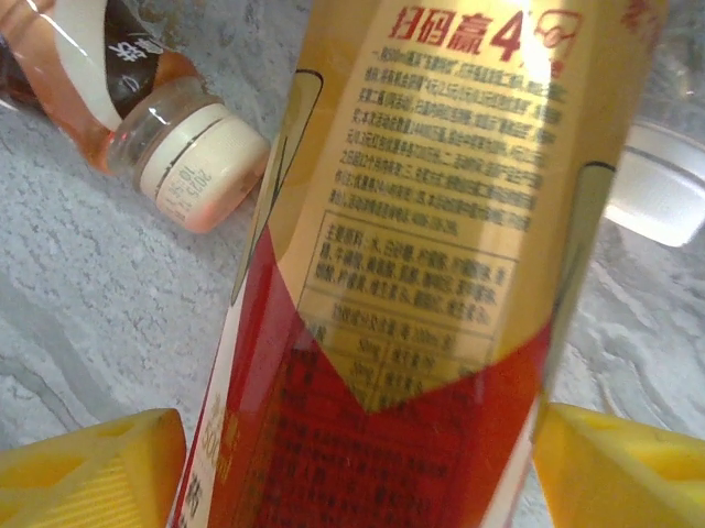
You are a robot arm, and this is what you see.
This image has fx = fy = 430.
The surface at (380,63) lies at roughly 2.5 inches from the camera.
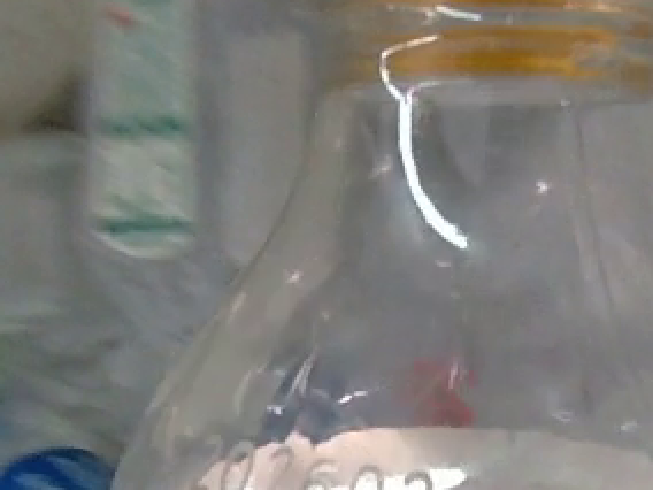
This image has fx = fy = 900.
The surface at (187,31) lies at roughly 9.7 inches from the camera.
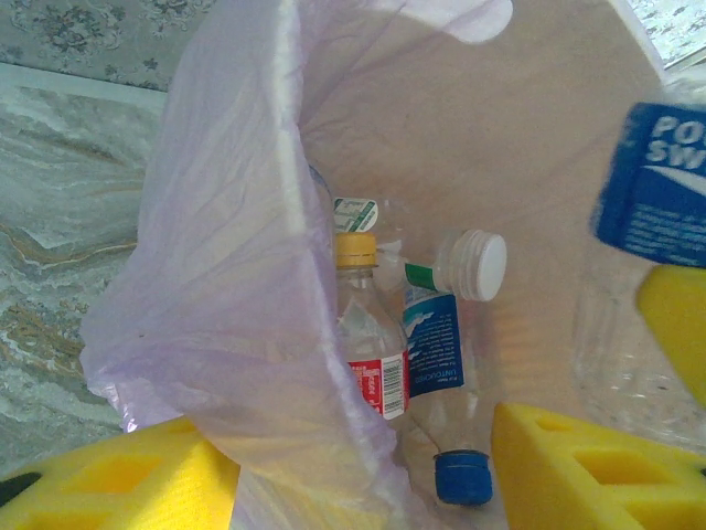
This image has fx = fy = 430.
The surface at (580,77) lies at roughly 9.0 inches from the camera.
